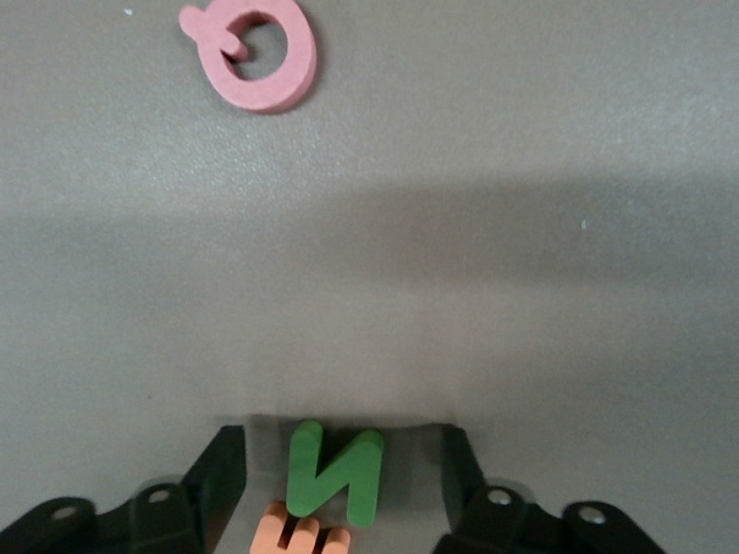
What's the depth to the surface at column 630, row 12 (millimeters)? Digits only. 127
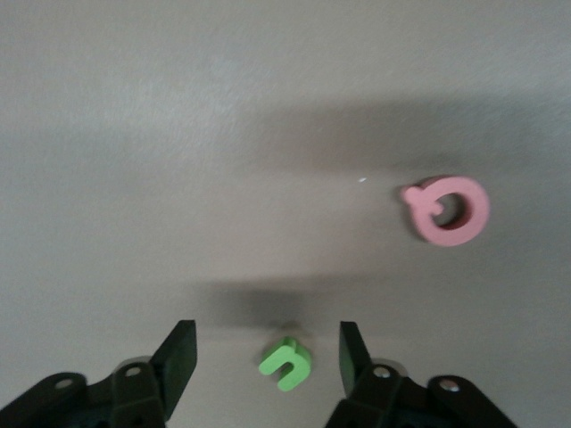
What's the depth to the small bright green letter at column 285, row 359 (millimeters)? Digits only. 186
